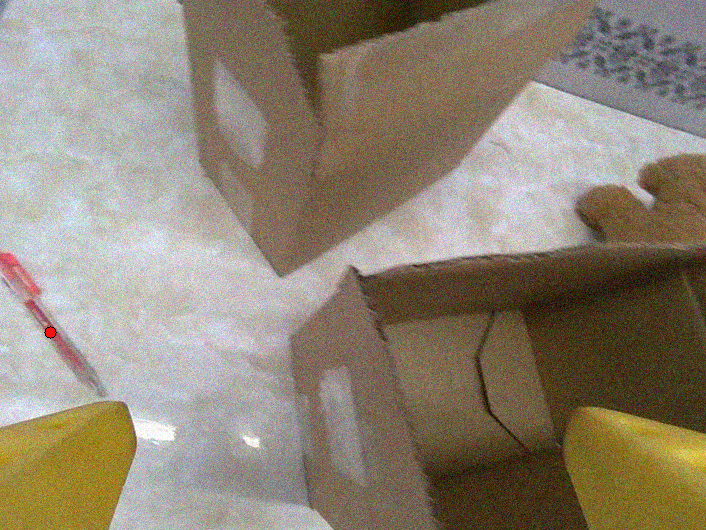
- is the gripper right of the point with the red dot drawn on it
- yes
